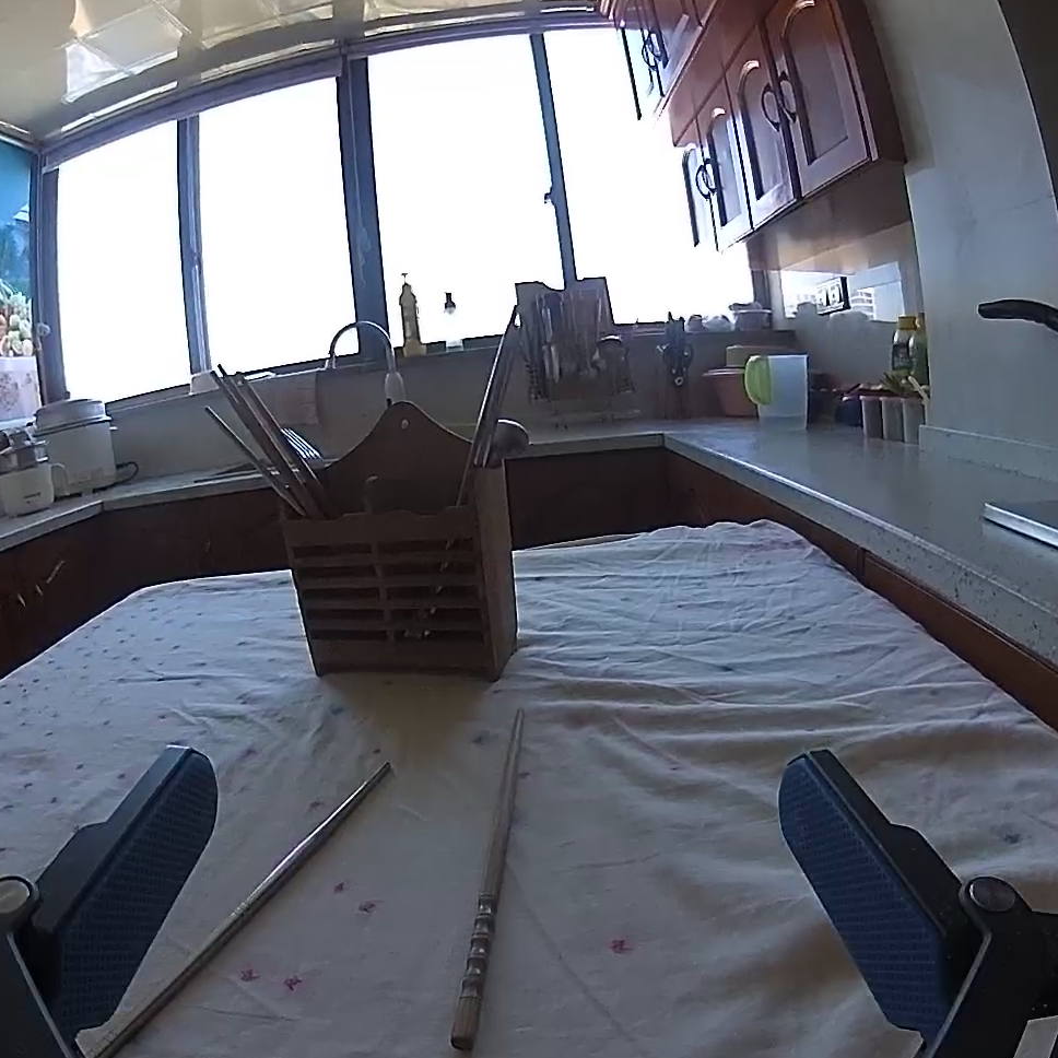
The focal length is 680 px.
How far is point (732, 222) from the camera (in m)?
1.477
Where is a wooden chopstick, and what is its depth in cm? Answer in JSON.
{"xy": [466, 1022], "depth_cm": 17.4}
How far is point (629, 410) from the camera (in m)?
1.831
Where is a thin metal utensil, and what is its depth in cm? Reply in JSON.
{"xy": [295, 859], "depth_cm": 26.3}
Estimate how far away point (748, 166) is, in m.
1.270
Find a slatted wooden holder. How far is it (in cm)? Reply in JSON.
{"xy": [404, 583], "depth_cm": 44.2}
